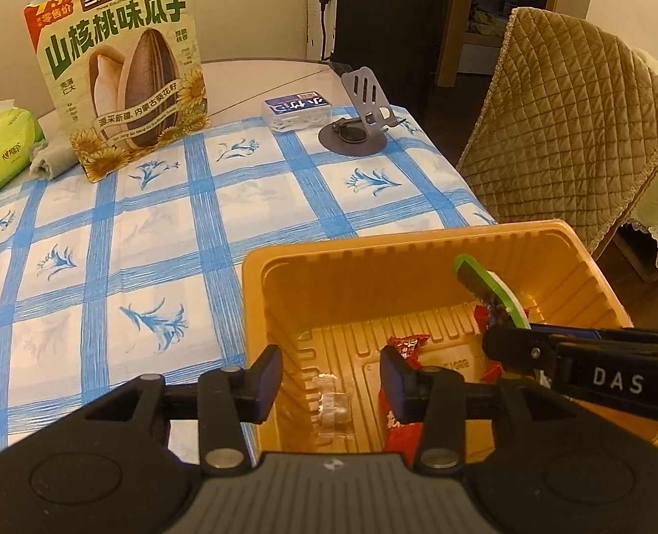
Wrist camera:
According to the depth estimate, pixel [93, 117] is 33.4 cm from the camera.
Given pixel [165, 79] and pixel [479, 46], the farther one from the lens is pixel [479, 46].
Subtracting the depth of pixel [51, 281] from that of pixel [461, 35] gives 185.8 cm.
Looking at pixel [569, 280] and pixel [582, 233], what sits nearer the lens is pixel [569, 280].
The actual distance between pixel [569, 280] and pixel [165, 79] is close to 48.2 cm.
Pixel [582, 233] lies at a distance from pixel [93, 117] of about 82.3 cm.
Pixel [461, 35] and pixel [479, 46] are 43.8 cm apart.
